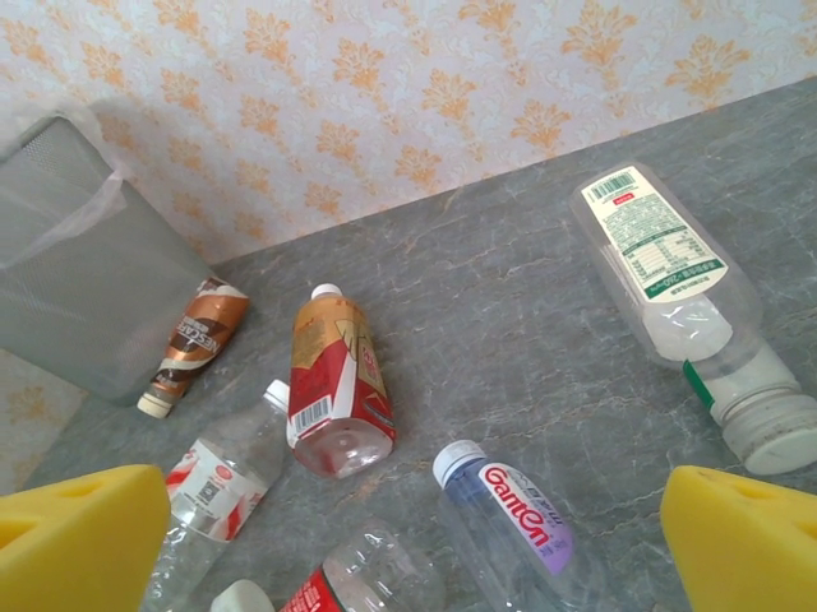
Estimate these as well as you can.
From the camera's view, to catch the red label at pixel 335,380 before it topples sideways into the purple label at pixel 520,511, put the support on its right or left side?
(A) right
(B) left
A
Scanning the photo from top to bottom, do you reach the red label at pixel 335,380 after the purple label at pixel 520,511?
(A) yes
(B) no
B
